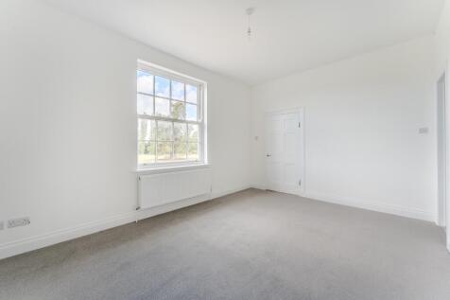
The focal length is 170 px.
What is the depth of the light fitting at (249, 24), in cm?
213.5
